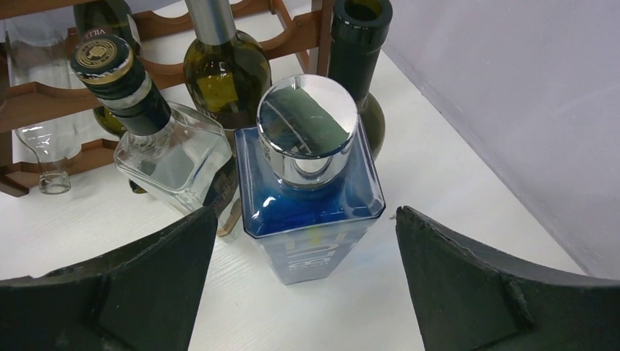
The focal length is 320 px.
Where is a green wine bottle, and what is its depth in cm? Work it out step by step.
Pixel: (222, 69)
Edge pixels: (185, 76), (270, 76)
Span in the image = 270 - 185 = 85 px
Physical span ≈ 7.0 cm
Distance from the camera = focal length · physical span / span in the image = 320 · 7.0 / 85 = 26.4 cm
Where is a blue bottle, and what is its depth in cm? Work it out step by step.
Pixel: (310, 190)
Edge pixels: (241, 196), (371, 158)
Span in the image = √((371 - 241)² + (196 - 158)²) = 135 px
Physical span ≈ 5.8 cm
Distance from the camera = focal length · physical span / span in the image = 320 · 5.8 / 135 = 13.7 cm
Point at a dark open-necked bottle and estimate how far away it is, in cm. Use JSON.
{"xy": [358, 59], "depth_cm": 16.5}
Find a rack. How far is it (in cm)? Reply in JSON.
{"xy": [44, 96], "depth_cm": 29.9}
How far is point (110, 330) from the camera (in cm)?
7.0
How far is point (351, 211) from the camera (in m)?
0.128
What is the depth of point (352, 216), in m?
0.128
